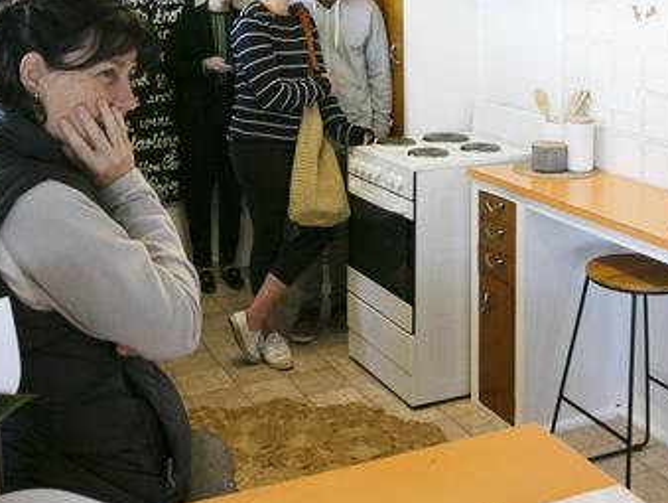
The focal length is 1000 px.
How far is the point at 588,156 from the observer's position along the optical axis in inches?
135

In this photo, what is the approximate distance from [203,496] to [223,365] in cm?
229

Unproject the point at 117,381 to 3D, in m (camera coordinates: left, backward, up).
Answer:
(0.33, -1.51, -0.20)

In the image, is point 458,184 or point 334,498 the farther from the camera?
point 458,184

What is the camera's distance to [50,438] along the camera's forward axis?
150 cm

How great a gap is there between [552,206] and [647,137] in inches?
17.8

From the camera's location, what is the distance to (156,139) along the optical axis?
196 inches

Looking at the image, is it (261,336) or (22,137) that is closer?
(22,137)

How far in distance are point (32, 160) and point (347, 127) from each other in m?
2.58

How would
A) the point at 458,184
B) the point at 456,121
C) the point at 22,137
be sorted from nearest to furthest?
the point at 22,137 → the point at 458,184 → the point at 456,121

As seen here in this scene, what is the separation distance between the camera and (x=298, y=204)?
3895mm

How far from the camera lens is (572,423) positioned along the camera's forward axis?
3.58m

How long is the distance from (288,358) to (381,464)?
258 cm

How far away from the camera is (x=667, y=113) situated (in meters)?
3.19

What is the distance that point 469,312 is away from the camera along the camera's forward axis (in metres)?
3.69

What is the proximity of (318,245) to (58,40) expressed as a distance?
2597mm

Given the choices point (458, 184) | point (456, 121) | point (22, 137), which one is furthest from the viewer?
point (456, 121)

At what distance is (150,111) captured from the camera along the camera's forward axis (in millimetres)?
4936

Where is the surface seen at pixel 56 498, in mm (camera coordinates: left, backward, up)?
(281, -1014, -247)

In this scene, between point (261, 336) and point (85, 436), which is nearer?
point (85, 436)

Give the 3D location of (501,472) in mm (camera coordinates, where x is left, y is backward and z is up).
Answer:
(-241, -1507, -318)

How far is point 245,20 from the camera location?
3.84 metres

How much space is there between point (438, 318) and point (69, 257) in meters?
2.41
